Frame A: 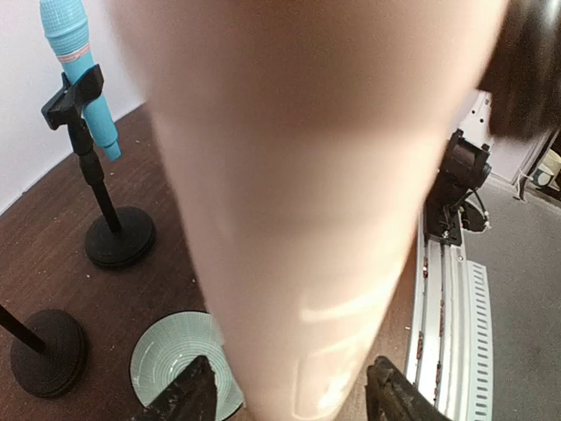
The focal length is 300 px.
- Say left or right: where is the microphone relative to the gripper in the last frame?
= left
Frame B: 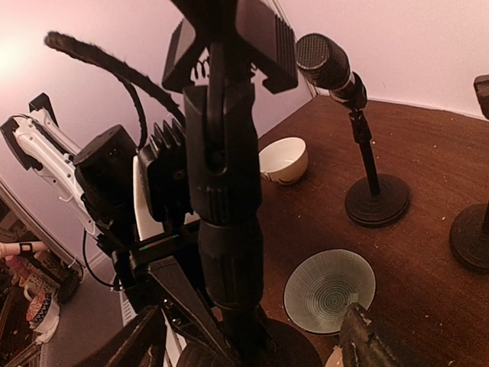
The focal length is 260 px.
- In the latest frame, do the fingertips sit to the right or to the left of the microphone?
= left
